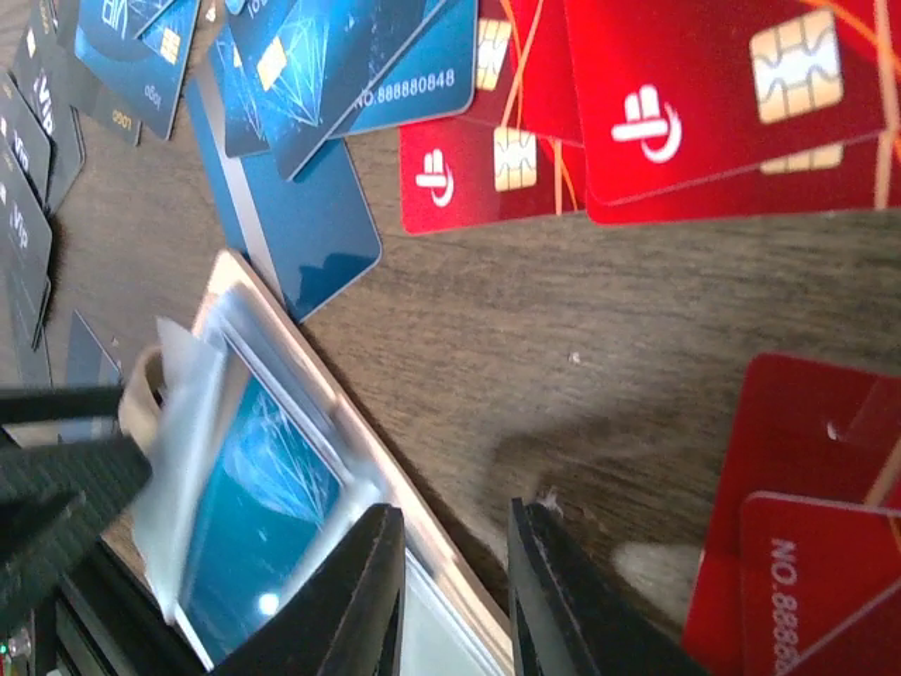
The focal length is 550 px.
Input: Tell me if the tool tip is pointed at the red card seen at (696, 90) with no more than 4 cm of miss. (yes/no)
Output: no
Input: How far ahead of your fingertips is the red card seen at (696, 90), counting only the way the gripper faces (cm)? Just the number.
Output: 0.9
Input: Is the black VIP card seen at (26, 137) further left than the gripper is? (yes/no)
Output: yes
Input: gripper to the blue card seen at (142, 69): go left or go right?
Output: left
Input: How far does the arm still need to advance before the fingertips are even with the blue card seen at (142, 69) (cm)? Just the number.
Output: 12.6
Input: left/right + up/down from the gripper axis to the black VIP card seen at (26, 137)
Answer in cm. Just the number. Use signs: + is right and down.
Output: (-20.7, -4.8)
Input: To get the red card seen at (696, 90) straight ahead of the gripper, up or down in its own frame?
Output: up
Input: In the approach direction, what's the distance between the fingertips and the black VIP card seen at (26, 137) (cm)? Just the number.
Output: 20.2
